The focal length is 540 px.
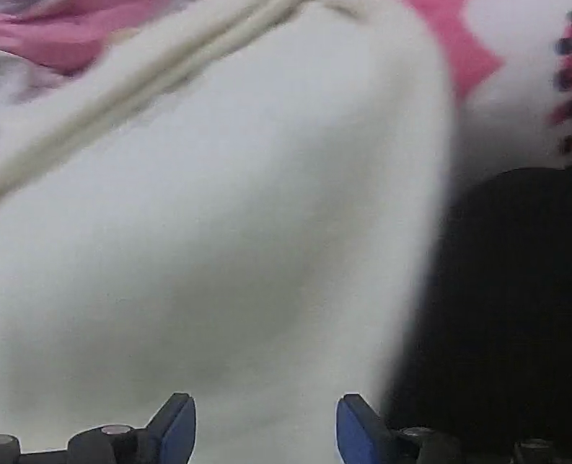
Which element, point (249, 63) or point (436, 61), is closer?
point (436, 61)

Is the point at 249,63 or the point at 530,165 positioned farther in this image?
the point at 249,63

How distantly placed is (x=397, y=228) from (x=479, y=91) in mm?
86

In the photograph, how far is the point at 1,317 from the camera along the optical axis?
32.5cm

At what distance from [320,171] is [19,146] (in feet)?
1.087

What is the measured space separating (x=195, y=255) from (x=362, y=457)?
0.188 m

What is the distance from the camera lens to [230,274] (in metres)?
0.263

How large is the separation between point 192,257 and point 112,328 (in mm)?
64

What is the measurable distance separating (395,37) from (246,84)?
0.105m

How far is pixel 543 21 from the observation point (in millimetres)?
249

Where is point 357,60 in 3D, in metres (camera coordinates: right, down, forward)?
(0.039, -0.094, 0.283)

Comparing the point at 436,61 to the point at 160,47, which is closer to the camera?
the point at 436,61

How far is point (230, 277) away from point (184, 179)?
0.069 meters

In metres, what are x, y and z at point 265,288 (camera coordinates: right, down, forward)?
(-0.010, 0.027, 0.256)

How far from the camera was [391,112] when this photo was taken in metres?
0.251

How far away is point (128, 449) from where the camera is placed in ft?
0.287

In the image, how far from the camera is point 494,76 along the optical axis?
248mm

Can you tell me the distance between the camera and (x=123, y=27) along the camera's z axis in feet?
2.146

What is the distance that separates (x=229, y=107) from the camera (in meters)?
0.325

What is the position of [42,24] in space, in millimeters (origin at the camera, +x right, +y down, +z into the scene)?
(-334, -299, 663)

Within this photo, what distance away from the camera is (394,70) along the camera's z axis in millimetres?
258

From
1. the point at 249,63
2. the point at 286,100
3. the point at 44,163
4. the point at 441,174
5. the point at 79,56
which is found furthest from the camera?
the point at 79,56

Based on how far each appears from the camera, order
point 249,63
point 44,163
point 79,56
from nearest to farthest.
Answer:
point 249,63
point 44,163
point 79,56
